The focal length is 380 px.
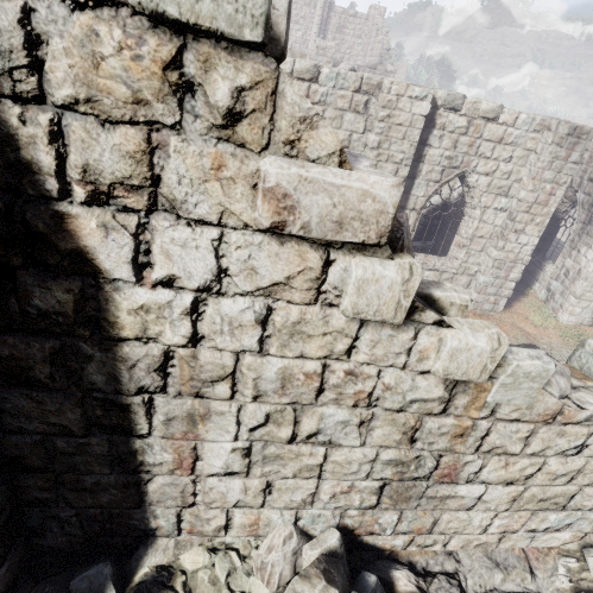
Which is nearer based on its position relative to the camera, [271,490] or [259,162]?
[259,162]

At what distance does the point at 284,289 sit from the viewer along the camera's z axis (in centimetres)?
223

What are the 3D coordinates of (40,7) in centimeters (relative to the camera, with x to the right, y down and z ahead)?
(-99, -113, 150)

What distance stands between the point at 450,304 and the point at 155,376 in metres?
2.23

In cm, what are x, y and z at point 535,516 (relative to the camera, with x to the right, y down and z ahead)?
(242, 222, 380)

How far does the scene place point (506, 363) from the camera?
266 cm

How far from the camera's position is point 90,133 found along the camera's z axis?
174cm

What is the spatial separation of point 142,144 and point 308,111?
2.58 feet

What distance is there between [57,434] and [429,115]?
35.7 feet

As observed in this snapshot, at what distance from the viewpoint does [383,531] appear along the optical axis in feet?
12.1

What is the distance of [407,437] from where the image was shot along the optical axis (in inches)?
119

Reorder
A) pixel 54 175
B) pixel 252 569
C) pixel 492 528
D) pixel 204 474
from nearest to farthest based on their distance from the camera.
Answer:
pixel 54 175
pixel 204 474
pixel 252 569
pixel 492 528

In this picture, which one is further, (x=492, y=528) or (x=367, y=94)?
(x=367, y=94)

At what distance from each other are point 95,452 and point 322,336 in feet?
6.00

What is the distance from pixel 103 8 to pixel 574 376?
4302mm

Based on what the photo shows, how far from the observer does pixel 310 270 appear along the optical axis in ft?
7.15

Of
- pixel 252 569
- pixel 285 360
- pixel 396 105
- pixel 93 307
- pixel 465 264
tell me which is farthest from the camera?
pixel 465 264

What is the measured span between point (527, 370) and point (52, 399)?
10.5 feet

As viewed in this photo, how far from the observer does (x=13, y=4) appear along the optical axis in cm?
149

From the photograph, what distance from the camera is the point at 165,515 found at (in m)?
3.24

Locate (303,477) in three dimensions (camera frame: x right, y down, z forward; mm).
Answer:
(65, 1475, 3153)

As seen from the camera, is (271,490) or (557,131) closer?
(271,490)

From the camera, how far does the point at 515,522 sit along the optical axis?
12.6 ft
